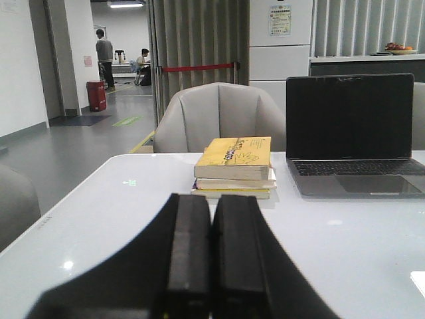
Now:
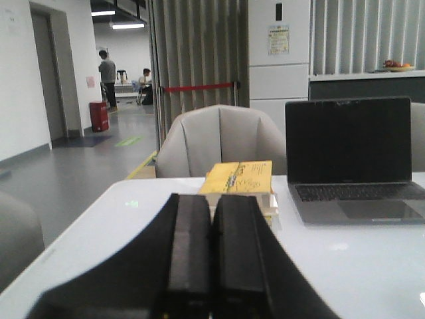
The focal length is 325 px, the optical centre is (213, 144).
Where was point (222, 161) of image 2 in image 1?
[220, 136]
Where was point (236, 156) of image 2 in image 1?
[234, 132]
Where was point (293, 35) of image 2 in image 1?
[295, 16]
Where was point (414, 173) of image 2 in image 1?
[413, 151]
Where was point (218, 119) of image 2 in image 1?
[217, 96]
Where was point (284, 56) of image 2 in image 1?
[285, 37]
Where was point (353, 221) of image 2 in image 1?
[351, 195]
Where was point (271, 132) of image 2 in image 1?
[270, 109]
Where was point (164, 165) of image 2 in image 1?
[162, 140]
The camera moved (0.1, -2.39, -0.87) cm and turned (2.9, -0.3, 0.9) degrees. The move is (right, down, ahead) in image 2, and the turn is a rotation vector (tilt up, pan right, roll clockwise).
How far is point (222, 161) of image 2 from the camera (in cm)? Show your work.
In image 1: (220, 136)
Lens distortion: small
With the camera's turn undone = (220, 136) rotated by (-2.9, 0.3, -0.9) degrees = (222, 152)
Shift in y = 152 − 161 = -9 px, too small to triangulate
Estimated depth ≈ 120.9 cm
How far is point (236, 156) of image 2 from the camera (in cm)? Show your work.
In image 1: (234, 132)
Lens distortion: small
With the camera's turn undone = (234, 132) rotated by (-2.9, 0.3, -0.9) degrees = (236, 148)
Shift in y = 148 − 156 = -8 px, too small to triangulate
Estimated depth ≈ 119.2 cm
